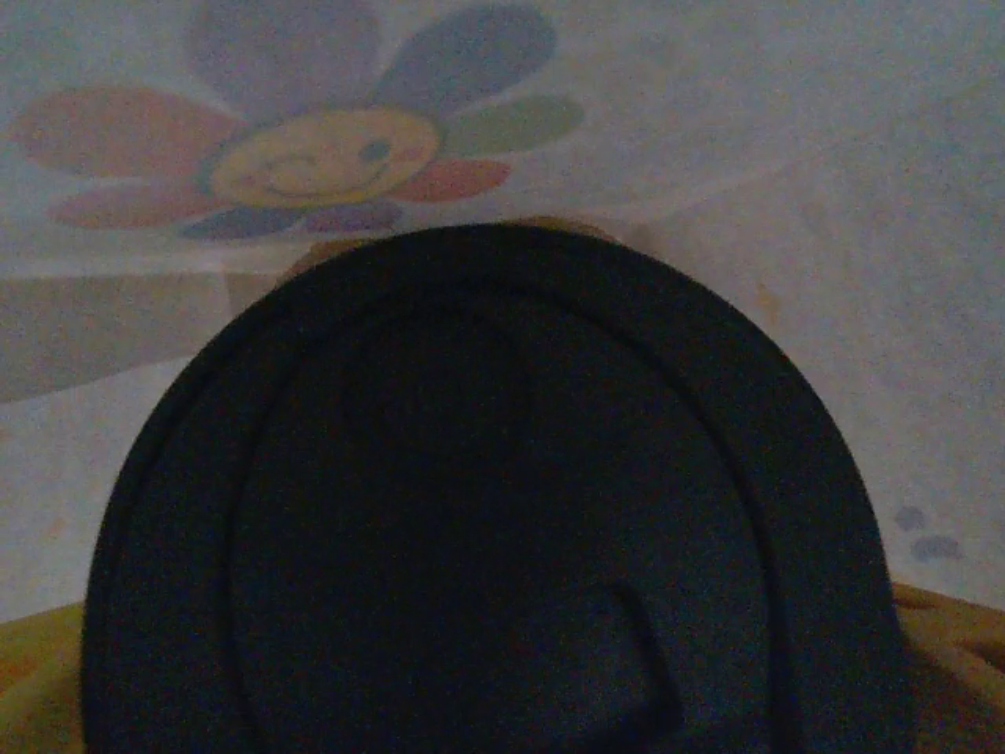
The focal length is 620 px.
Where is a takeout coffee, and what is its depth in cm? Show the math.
Position in the image: (503, 519)
Edges: (113, 489), (864, 489)
Apparent span = 864 - 113 = 751 px
Physical span: about 8.4 cm
Distance = focal length * physical span / apparent span = 620 * 8.4 / 751 = 6.9 cm
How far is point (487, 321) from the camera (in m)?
0.073
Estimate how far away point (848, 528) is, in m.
0.067
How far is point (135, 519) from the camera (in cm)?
6.7
